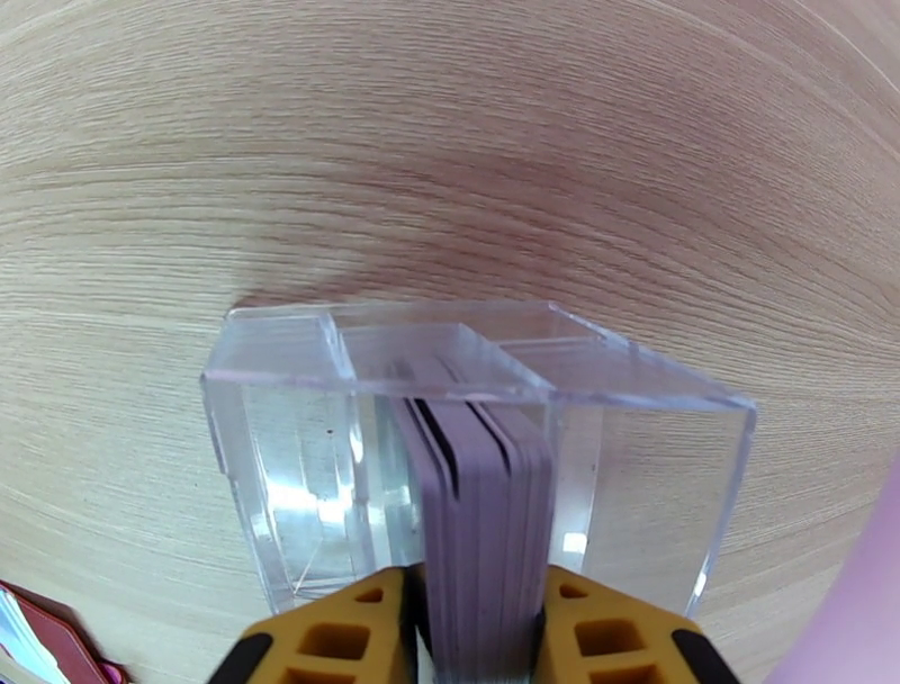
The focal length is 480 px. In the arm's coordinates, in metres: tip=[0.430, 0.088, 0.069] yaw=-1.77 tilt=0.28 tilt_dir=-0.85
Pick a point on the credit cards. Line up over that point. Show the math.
Credit cards: at (478, 495)
Spot straight below the gripper: (478, 588)
Gap right in the picture: about -0.004 m
Gap up in the picture: about 0.037 m
Picture right, in the arm's axes = (cos(yaw), sin(yaw)) = (cos(-1.77), sin(-1.77)) = (-0.198, -0.980)
Picture up, in the arm's axes = (-sin(yaw), cos(yaw)) = (0.980, -0.198)
Move = gap right * picture right + gap up * picture up = -0.004 * (-0.198, -0.980) + 0.037 * (0.980, -0.198) = (0.037, -0.003) m
Goal = tip + move = (0.430, 0.088) + (0.037, -0.003) = (0.467, 0.085) m
Distance to move = sqrt(0.037^2 + (-0.003)^2) = 0.037 m
Already lined up (within 0.02 m)? 0.037 >= 0.02, so no
